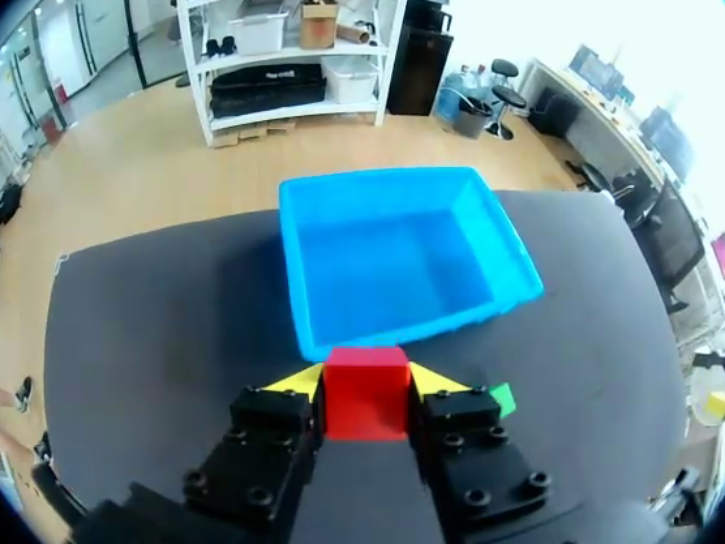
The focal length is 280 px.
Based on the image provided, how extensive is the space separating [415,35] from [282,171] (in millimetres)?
1160

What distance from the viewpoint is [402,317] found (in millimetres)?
270

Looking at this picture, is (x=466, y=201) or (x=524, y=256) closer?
(x=524, y=256)

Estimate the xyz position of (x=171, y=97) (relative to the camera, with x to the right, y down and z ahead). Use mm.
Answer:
(-1798, -1608, 1700)

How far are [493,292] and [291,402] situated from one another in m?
0.273

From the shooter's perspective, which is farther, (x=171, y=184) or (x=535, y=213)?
(x=171, y=184)

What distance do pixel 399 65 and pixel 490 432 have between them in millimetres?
1892

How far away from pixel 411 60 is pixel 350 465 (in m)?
1.897

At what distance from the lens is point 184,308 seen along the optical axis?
0.816 feet

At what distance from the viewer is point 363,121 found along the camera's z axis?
5.275ft

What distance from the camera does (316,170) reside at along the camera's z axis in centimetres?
134.6

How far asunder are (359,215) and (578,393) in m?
0.360

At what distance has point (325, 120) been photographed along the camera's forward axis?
5.163ft

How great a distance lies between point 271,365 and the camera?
236 millimetres

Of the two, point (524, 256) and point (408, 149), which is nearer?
point (524, 256)

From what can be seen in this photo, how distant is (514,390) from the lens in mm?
243

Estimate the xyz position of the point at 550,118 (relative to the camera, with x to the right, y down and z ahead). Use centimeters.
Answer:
(178.2, -143.9, 183.2)

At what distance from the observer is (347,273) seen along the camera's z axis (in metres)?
0.285

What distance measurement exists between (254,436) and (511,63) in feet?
8.221

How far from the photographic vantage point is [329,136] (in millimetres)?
1495

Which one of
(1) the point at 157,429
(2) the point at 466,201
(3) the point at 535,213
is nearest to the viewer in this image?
(1) the point at 157,429

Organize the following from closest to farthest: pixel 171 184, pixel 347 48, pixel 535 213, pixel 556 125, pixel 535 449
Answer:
pixel 535 449, pixel 535 213, pixel 347 48, pixel 171 184, pixel 556 125

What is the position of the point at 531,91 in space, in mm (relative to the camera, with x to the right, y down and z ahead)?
(1578, -1667, 1787)
